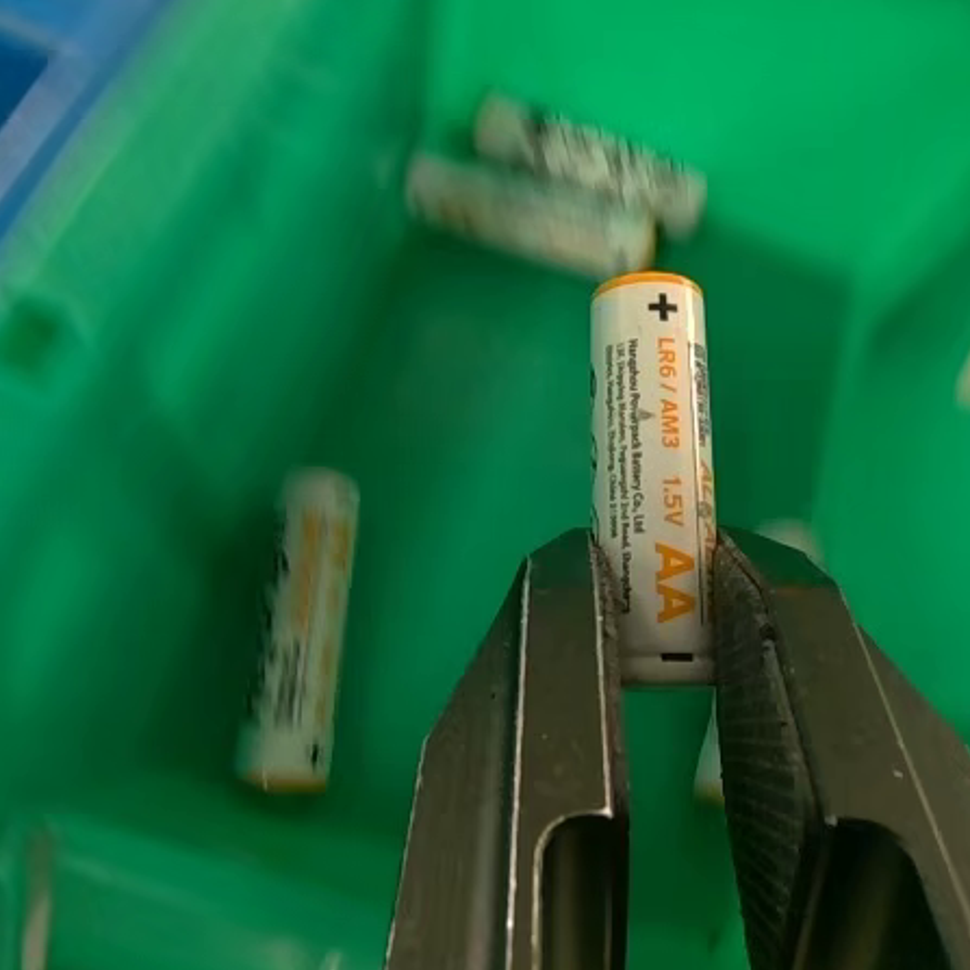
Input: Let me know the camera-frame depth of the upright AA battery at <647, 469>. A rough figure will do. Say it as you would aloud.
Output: Nine centimetres
